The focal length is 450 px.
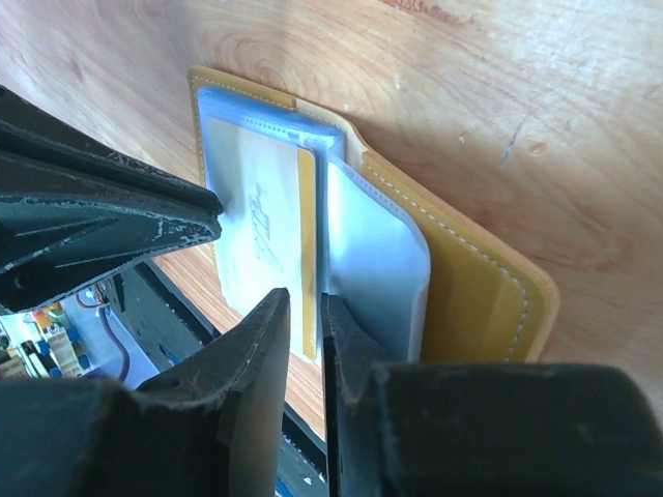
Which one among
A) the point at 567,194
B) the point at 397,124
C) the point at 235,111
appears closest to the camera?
the point at 567,194

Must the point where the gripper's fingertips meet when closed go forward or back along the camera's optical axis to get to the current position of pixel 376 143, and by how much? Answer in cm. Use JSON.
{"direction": "back", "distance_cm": 2.5}

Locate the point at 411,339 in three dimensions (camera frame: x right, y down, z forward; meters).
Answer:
(0.022, 0.024, 0.120)

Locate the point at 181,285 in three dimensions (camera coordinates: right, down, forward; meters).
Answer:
(-0.098, 0.024, 0.289)

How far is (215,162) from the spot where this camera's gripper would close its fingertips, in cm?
6.3

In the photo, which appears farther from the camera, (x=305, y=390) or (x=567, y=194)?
(x=305, y=390)

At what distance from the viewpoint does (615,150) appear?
8.4 centimetres

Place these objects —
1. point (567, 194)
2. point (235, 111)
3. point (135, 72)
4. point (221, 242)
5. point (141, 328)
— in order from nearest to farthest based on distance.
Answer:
point (567, 194) < point (235, 111) < point (221, 242) < point (135, 72) < point (141, 328)

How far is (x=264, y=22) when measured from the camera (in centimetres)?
13.7

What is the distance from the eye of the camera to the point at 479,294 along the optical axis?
11.0cm

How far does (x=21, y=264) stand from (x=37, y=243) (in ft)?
0.066

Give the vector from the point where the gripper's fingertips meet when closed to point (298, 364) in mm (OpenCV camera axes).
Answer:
(-6, 38, 63)

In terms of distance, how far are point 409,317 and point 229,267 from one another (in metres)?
0.099

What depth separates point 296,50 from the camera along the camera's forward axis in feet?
0.434

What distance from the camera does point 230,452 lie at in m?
0.066

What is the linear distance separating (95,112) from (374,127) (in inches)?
9.23

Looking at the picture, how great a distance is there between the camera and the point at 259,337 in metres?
0.103

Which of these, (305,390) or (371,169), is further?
(305,390)

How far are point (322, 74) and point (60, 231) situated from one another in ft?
0.330

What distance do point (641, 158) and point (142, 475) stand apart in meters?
0.093

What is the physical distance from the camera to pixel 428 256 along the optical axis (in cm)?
11.1

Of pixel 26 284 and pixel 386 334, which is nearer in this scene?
pixel 386 334

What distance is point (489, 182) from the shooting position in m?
0.105

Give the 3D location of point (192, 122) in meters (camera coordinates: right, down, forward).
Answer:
(-0.062, -0.056, 0.196)

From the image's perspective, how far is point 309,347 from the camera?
168 mm

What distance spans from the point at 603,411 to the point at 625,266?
71 mm

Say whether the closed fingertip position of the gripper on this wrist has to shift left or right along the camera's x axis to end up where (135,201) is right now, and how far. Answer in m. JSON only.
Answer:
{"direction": "left", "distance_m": 0.055}
